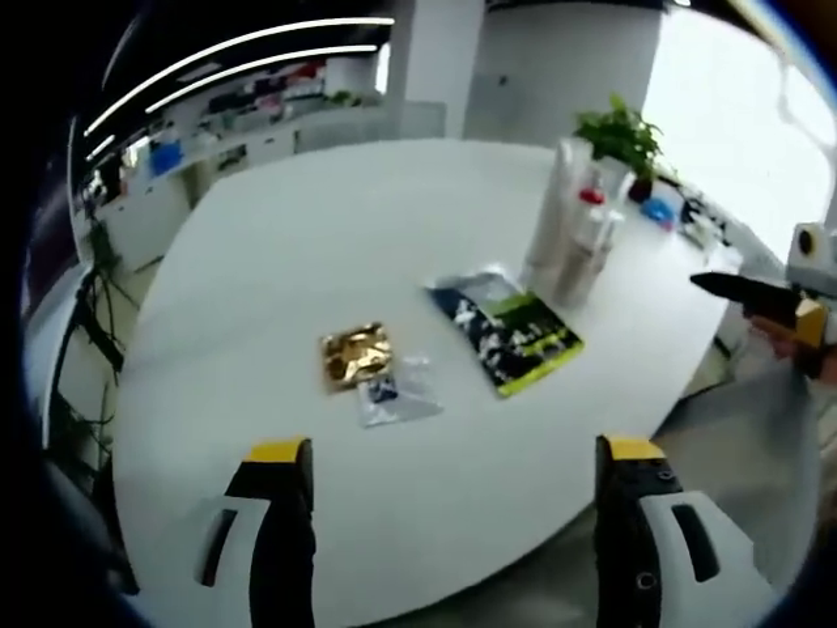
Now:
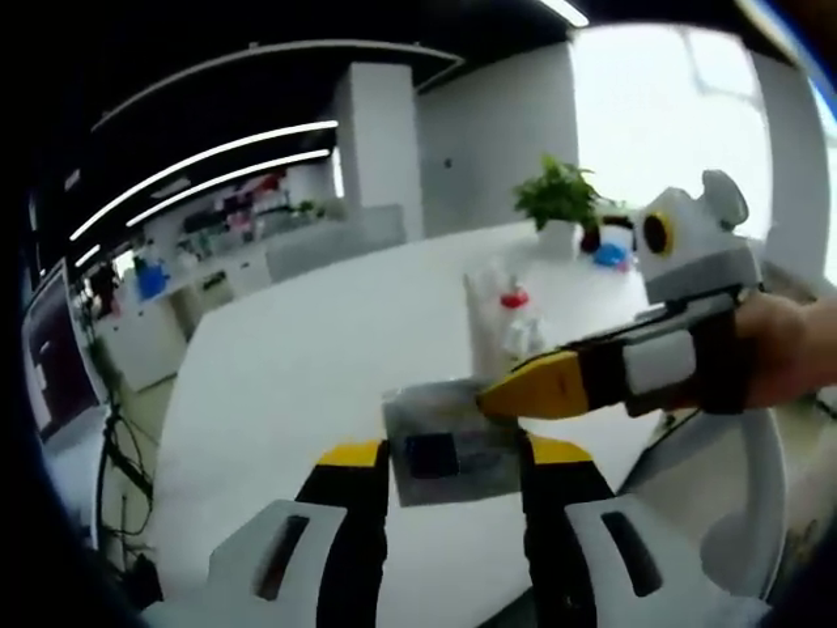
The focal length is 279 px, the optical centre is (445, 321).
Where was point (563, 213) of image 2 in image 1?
[622, 154]
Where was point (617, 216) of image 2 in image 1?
[670, 180]
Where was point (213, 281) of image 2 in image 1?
[231, 161]
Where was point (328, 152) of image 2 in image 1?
[376, 48]
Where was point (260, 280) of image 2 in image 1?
[283, 153]
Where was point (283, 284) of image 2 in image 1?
[307, 155]
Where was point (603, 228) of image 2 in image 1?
[656, 183]
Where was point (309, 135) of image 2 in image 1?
[360, 29]
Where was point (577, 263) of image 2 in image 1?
[623, 206]
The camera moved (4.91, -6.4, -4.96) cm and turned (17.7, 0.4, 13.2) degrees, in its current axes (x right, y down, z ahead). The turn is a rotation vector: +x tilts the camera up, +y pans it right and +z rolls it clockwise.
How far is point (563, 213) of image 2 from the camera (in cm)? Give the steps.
Same point in image 1: (622, 154)
Lens distortion: too large to triangulate
Depth ≈ 86.5 cm
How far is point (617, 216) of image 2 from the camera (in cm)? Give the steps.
Same point in image 1: (670, 180)
Lens distortion: too large to triangulate
Depth ≈ 96.1 cm
